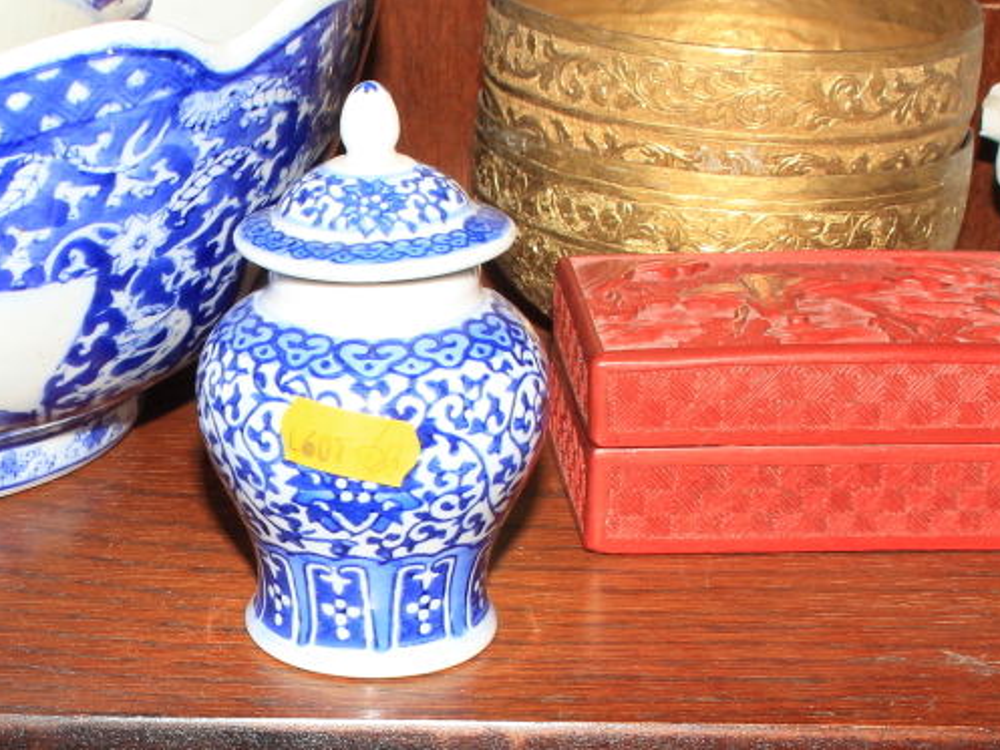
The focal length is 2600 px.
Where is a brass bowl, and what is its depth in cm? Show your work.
Pixel: (721, 99)
Endpoints: (479, 105), (974, 95)
Size in pixels = sqrt((974 - 479)^2 + (105 - 95)^2) = 495 px
Actual size: about 14.9 cm
Distance from the camera = focal length * actual size / size in pixels = 2600 * 14.9 / 495 = 78.3 cm
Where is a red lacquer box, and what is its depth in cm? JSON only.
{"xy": [819, 401], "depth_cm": 70.5}
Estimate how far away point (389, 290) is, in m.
0.643
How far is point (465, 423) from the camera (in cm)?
63.7
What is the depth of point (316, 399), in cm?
63.4
